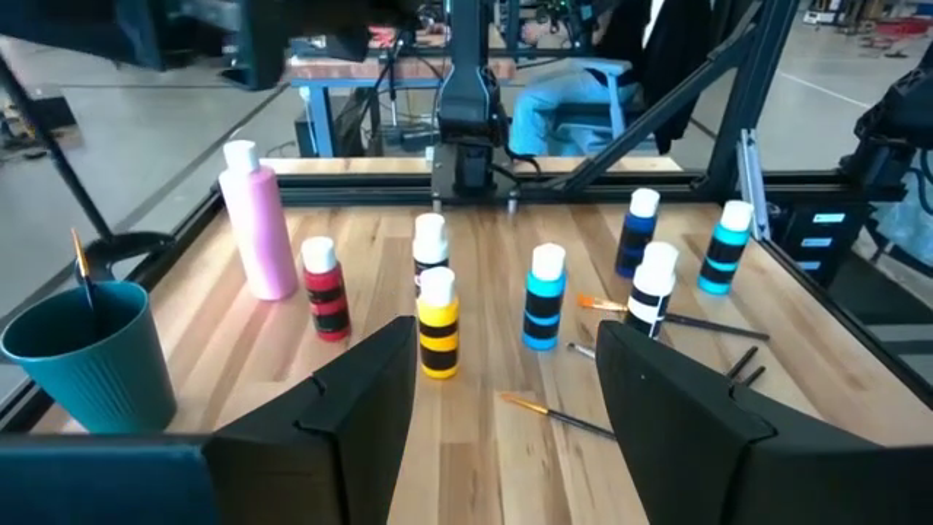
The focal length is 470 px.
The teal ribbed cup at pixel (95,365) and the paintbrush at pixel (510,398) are 0.292 metres apart.
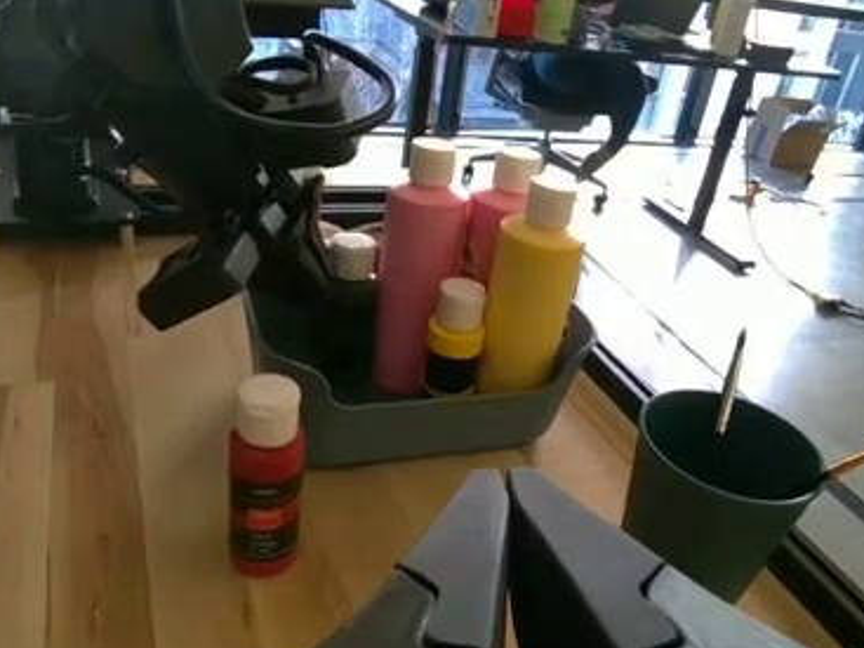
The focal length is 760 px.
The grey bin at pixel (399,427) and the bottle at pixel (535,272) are 0.116 metres apart.
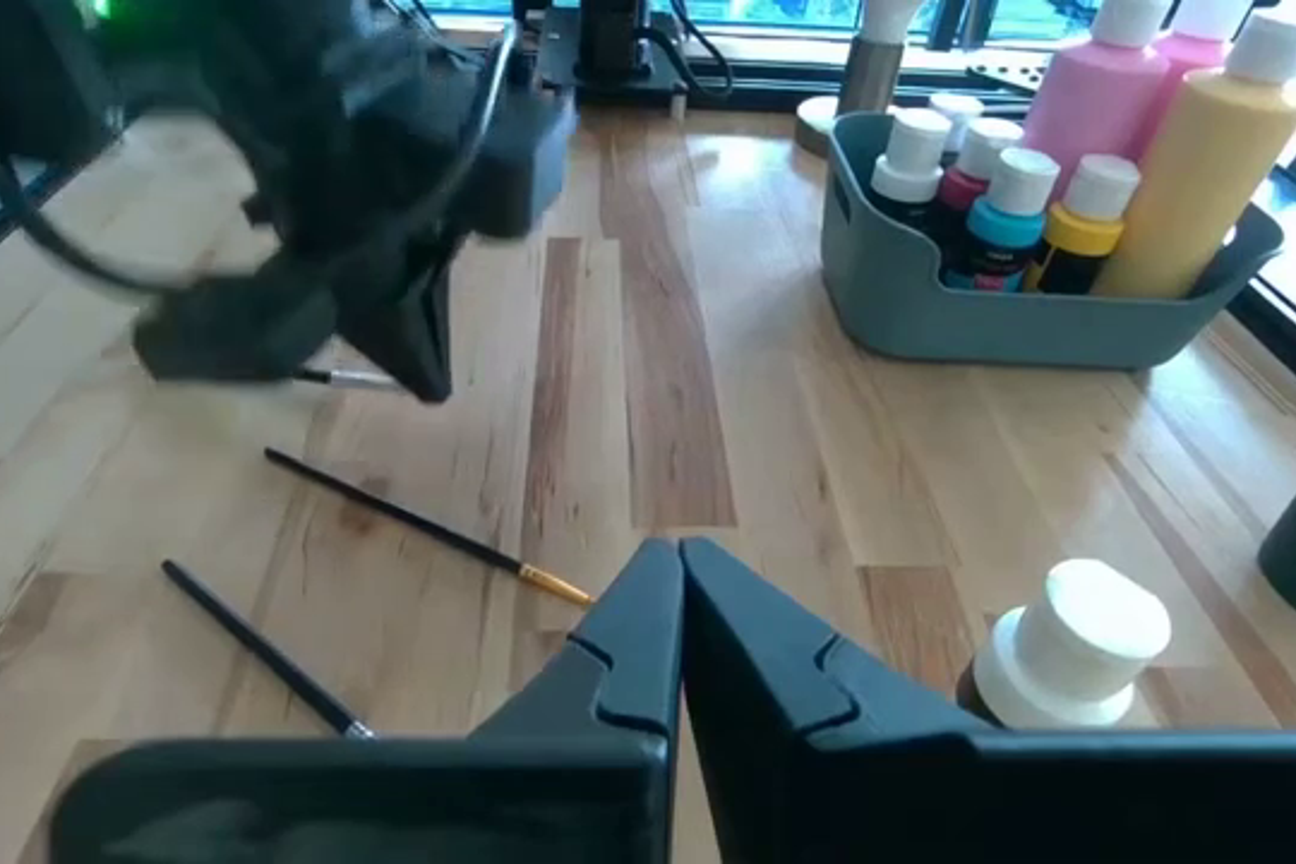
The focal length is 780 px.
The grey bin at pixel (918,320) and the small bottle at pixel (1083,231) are 0.085 metres apart.
